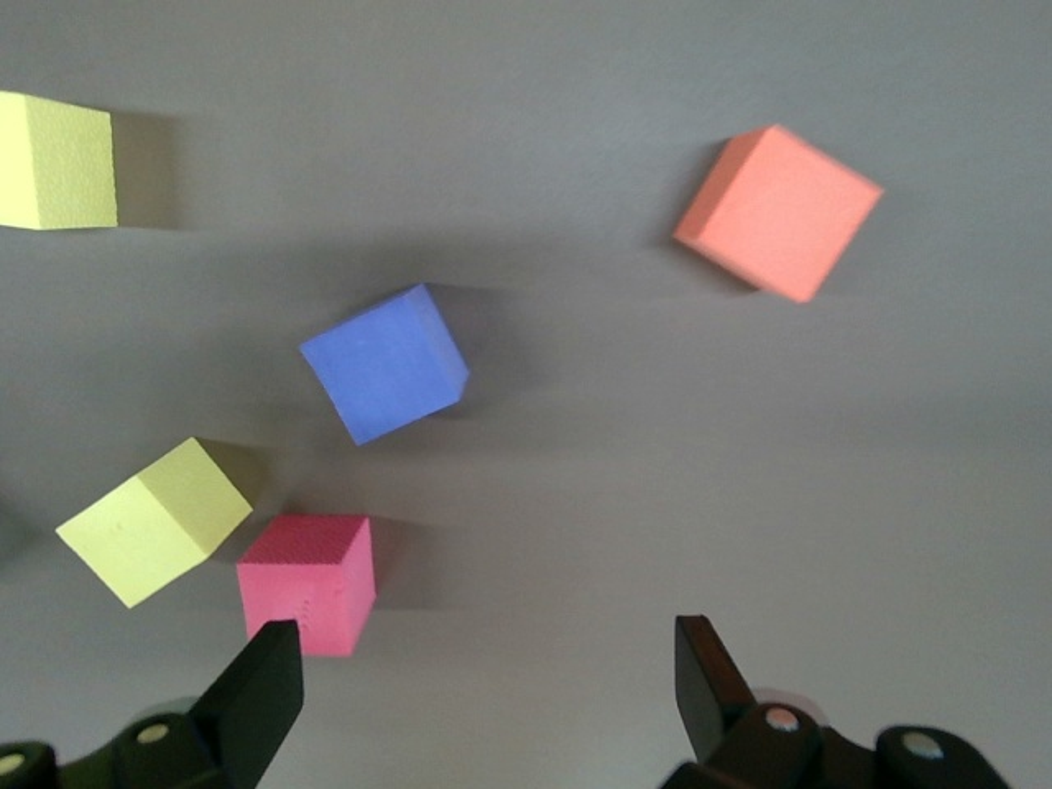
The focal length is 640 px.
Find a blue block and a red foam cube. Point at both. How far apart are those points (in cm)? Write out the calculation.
Blue block: pixel (388, 365), depth ≈ 32.0 cm
Red foam cube: pixel (304, 574), depth ≈ 35.8 cm
Gap in the image plane ≈ 12.9 cm
Depth gap = 35.8 - 32.0 = 3.8 cm
Total distance = √(gap in the image plane² + depth gap²) = √(12.9² + 3.8²) = 13.4 cm
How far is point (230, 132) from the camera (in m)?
0.344
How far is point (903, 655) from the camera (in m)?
0.431
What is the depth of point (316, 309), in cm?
37.2
